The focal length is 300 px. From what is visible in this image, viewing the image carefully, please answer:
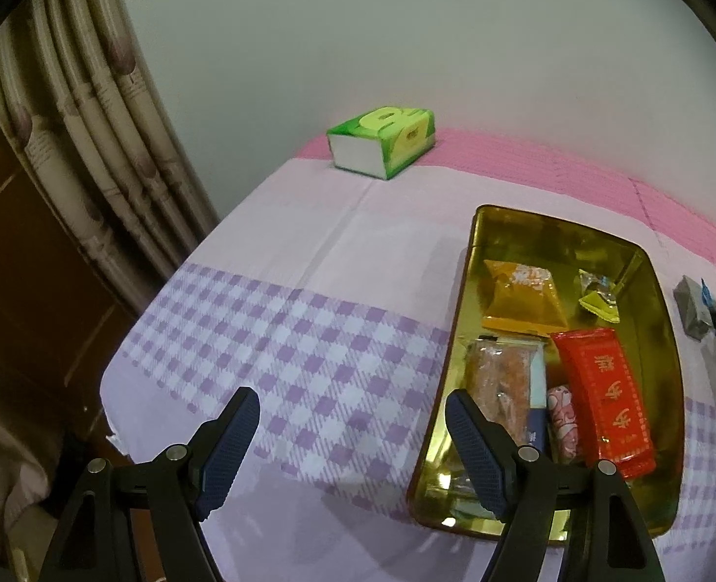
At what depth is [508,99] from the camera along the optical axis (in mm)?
368

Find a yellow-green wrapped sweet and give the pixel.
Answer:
(597, 295)

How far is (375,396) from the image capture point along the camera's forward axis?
0.633 ft

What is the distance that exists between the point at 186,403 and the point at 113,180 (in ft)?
2.481

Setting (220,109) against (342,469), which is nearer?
(342,469)

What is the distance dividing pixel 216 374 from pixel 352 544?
16.7cm

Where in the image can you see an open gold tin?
[467, 293]

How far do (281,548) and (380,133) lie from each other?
0.413 meters

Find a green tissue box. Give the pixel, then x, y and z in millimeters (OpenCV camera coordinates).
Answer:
[384, 141], at (33, -180, 331)

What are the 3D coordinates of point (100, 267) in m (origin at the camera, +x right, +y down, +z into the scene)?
(-0.723, -0.081, 0.619)

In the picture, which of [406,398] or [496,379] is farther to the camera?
[406,398]

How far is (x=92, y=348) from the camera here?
71.5cm

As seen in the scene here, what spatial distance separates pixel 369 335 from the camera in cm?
22.5

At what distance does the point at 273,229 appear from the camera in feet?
1.101

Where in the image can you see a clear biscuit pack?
(502, 391)

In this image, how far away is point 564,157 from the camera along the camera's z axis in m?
0.373

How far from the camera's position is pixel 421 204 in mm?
326

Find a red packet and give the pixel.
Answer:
(605, 400)

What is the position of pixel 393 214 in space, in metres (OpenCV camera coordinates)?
(0.039, -0.083, 0.319)

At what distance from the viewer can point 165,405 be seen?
20.8 cm

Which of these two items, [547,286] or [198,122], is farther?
[198,122]

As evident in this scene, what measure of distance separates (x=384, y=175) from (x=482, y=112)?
0.762 ft

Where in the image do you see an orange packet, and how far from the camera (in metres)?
[521,298], 0.196 metres
